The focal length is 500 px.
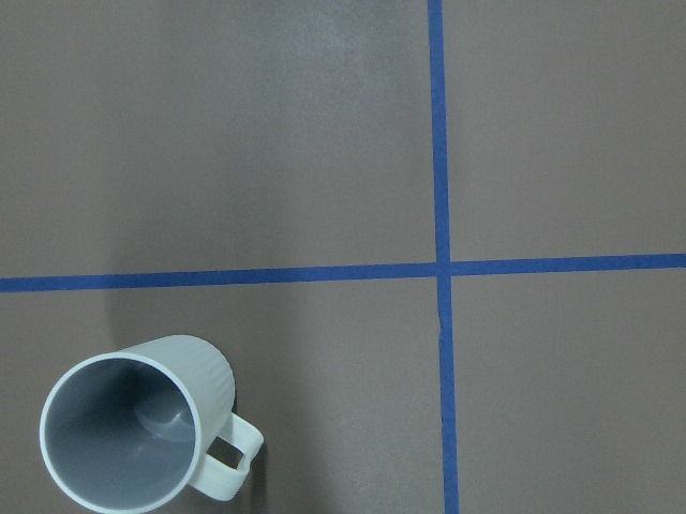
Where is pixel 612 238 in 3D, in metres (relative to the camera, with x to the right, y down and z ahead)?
(0.188, -0.012, 0.347)

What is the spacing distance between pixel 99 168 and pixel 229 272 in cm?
11.8

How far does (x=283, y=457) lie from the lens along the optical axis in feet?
1.153

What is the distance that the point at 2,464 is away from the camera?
0.354 m

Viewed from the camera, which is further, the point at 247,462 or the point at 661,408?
the point at 661,408

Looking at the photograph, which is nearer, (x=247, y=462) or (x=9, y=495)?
(x=247, y=462)

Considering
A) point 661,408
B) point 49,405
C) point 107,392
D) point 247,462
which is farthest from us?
point 661,408

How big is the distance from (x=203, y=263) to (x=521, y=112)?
24.8cm

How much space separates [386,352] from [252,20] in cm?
25.2

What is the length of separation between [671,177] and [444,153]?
160 millimetres

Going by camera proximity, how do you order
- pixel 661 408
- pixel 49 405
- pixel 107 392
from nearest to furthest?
pixel 49 405
pixel 107 392
pixel 661 408

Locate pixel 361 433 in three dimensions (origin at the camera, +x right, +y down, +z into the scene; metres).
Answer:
(0.012, 0.126, 0.351)

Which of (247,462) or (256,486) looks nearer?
(247,462)

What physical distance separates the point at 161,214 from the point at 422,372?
0.216 meters

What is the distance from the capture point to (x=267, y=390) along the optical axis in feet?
1.152

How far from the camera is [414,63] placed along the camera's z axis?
34.7cm

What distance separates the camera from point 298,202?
1.146 ft

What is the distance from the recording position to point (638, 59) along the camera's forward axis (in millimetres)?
345

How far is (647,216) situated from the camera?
1.137ft

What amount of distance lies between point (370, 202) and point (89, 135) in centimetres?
20.4

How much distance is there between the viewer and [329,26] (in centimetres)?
34.8

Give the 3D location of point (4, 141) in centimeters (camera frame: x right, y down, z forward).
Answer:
(-24.1, -8.1, 35.1)

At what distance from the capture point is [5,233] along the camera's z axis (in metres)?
0.352
